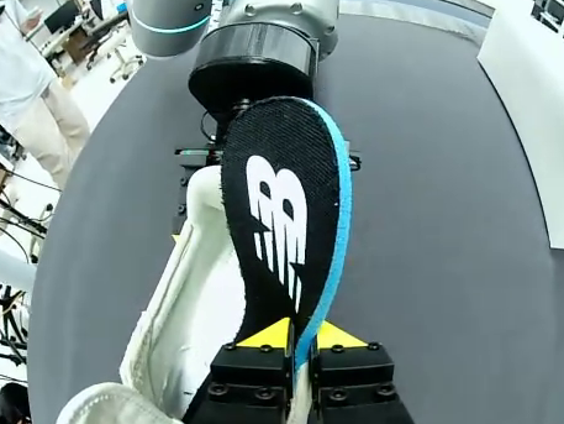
Can you tell how far the point at (x=497, y=142) is from the camera, in millimeters? Answer in JSON.

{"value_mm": 235}

Estimate the camera's range to the point at (x=288, y=77). Use millimeters. Answer in JSON.

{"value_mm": 110}

How far does the point at (x=378, y=392) sit from the point at (x=261, y=364), in millimeters? Answer in JSON.

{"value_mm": 38}

the depth at the point at (x=523, y=249), in millimeters? Answer in JSON.

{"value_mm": 177}

